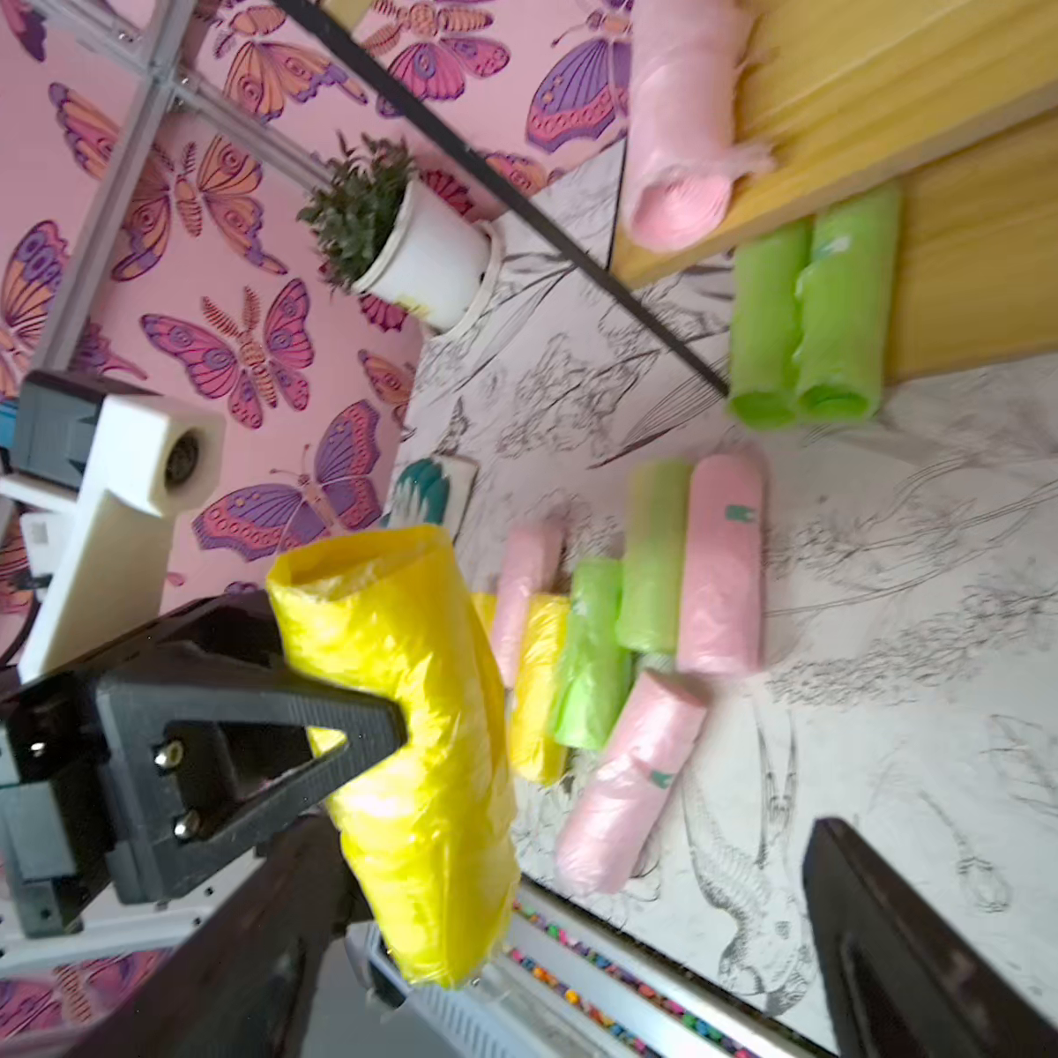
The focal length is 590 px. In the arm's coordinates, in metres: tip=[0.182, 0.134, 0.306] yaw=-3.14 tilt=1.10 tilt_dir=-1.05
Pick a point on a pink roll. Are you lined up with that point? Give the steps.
Pink roll: at (615, 813)
Spot straight below the gripper: (1002, 828)
Gap right in the picture ≈ -0.205 m
Gap up in the picture ≈ 0.003 m
Picture right, in the arm's axes = (cos(yaw), sin(yaw)) = (cos(-3.14), sin(-3.14)) = (-1.000, -0.002)
Picture up, in the arm's axes = (-sin(yaw), cos(yaw)) = (0.002, -1.000)
Move = gap right · picture right + gap up · picture up = -0.205 · (-1.000, -0.002) + 0.003 · (0.002, -1.000) = (0.205, -0.003) m
Target = tip + move = (0.182, 0.134) + (0.205, -0.003) = (0.387, 0.131) m
Distance to move = √(0.205² + (-0.003)²) = 0.205 m
Lined up (within 0.02 m)? 0.205 ≥ 0.02, so no
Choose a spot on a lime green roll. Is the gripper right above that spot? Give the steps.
Lime green roll: at (592, 663)
Spot straight below the gripper: (1002, 828)
Gap right in the picture ≈ -0.225 m
Gap up in the picture ≈ 0.098 m
Picture right, in the arm's axes = (cos(yaw), sin(yaw)) = (cos(-3.14), sin(-3.14)) = (-1.000, -0.002)
Picture up, in the arm's axes = (-sin(yaw), cos(yaw)) = (0.002, -1.000)
Move = gap right · picture right + gap up · picture up = -0.225 · (-1.000, -0.002) + 0.098 · (0.002, -1.000) = (0.225, -0.098) m
Target = tip + move = (0.182, 0.134) + (0.225, -0.098) = (0.407, 0.036) m
Distance to move = √(0.225² + (-0.098)²) = 0.245 m
Lined up (within 0.02 m)? 0.245 ≥ 0.02, so no
